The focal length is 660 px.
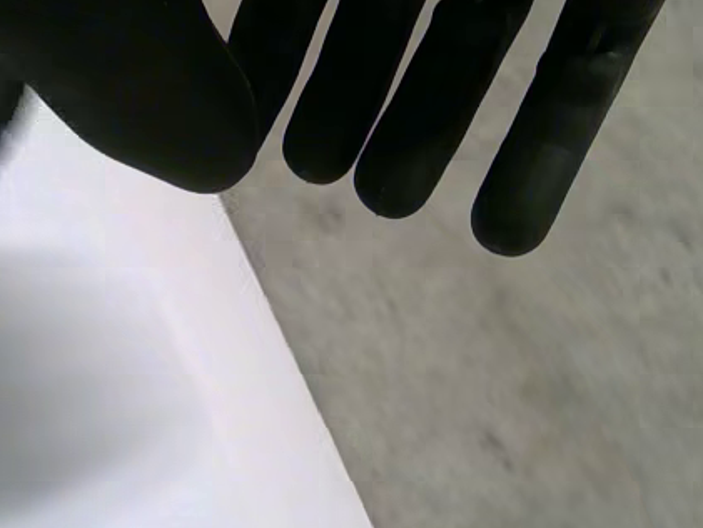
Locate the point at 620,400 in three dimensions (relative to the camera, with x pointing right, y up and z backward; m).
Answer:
(0.182, -0.092, -0.459)

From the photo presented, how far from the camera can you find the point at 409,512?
490 mm

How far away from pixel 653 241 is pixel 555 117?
1.213 feet

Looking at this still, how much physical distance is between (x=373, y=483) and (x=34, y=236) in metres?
0.32

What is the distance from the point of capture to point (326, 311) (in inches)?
19.91

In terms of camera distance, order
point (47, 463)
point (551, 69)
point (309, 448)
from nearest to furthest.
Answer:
point (551, 69) → point (47, 463) → point (309, 448)

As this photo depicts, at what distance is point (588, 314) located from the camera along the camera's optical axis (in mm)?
464

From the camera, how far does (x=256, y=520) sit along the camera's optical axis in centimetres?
33.0

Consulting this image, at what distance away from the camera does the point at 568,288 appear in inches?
18.41

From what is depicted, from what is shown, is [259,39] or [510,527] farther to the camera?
[510,527]

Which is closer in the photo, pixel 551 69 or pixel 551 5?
pixel 551 69

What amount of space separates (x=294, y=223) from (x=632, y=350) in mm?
256

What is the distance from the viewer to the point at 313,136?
13.9 centimetres

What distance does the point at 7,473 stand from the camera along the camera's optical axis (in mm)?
197

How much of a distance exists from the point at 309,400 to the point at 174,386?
194mm

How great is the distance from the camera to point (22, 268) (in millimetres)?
248

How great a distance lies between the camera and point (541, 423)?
18.52 inches

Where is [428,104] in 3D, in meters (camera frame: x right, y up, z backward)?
(0.016, 0.033, -0.136)

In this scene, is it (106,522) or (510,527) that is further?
(510,527)

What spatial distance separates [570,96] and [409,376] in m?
0.38

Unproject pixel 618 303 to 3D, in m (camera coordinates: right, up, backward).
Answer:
(0.182, -0.026, -0.460)

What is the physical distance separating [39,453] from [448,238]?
0.33 meters

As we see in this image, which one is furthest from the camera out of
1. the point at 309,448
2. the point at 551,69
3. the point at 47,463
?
the point at 309,448
